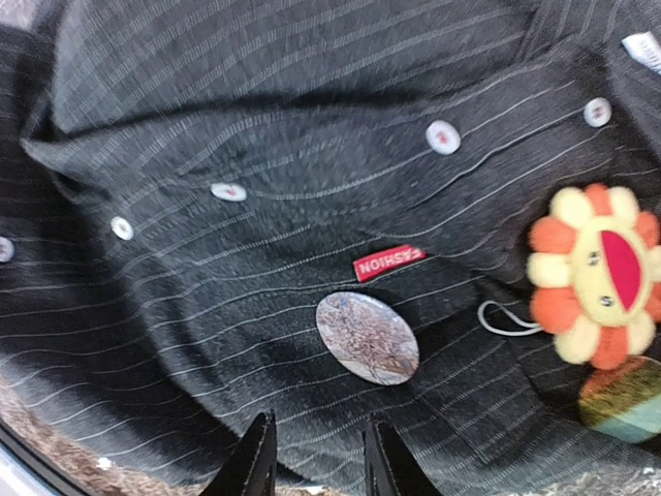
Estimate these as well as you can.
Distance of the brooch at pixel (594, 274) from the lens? It's about 9.5cm away.
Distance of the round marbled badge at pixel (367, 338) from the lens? It's about 13.1cm away.
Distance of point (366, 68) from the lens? It's about 11.0cm away.
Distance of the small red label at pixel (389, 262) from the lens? It's about 11.7cm away.
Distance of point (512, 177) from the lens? It's about 10.0cm away.
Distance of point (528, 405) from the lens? It's about 11.9cm away.
